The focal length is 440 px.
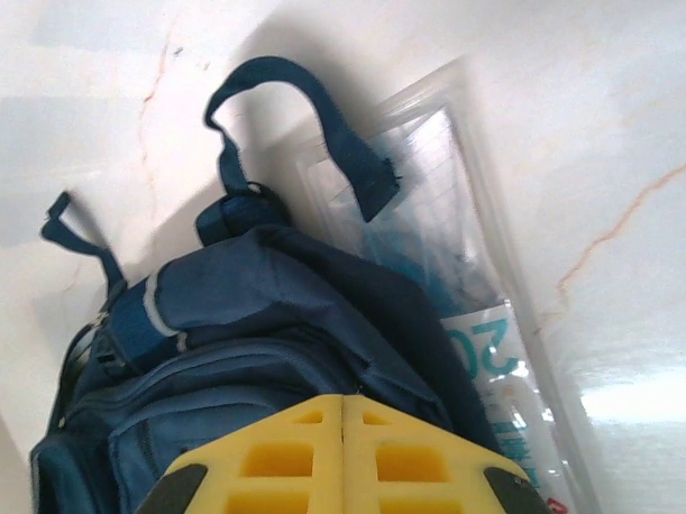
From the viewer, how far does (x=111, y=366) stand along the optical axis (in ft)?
0.894

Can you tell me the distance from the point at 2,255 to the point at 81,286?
0.538ft

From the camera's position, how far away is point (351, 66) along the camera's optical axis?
7.61 inches

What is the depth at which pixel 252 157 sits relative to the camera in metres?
0.239

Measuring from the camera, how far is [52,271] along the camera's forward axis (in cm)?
42.0

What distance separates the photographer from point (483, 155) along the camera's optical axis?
17.4 cm

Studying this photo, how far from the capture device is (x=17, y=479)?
2.327ft

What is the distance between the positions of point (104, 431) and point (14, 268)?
32.7cm

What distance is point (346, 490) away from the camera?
62mm

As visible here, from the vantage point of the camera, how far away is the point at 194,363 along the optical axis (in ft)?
0.675

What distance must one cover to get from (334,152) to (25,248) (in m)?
0.410

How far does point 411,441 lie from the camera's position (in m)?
0.071

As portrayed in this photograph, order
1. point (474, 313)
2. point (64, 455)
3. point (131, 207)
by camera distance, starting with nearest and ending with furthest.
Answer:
point (474, 313)
point (64, 455)
point (131, 207)

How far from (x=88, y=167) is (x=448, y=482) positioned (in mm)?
356

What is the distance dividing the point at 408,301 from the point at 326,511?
12.6 cm

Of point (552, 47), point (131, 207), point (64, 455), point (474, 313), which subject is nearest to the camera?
point (552, 47)

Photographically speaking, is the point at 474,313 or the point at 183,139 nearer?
the point at 474,313

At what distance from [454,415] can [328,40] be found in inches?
6.56

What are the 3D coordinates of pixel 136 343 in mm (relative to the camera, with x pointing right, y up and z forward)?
(-119, -50, 251)

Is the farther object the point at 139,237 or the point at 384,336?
the point at 139,237

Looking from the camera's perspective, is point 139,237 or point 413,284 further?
point 139,237

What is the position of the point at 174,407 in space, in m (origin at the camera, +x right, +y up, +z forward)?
(-0.080, -0.072, 0.207)

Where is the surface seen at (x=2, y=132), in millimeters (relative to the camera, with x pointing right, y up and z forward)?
(-310, 113, 394)
